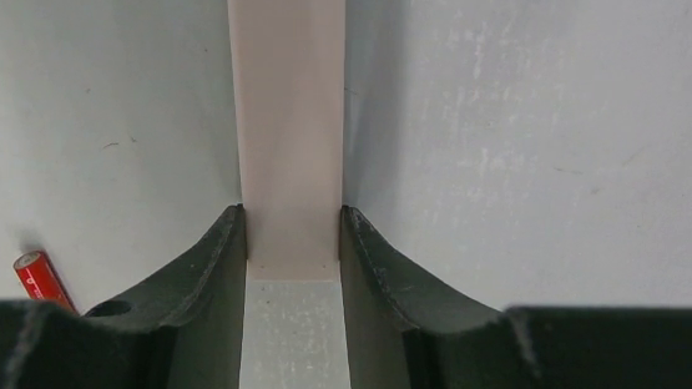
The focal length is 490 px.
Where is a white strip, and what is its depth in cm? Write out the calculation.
Pixel: (291, 48)
Endpoints: (233, 70), (343, 70)
Size in the image = 343 − 233 = 110 px
Actual size ≈ 2.8 cm
Distance = focal length × actual size / size in the image = 490 × 2.8 / 110 = 12.5 cm
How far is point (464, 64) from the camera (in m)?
0.127
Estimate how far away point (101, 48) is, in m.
0.139
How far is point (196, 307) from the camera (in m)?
0.076
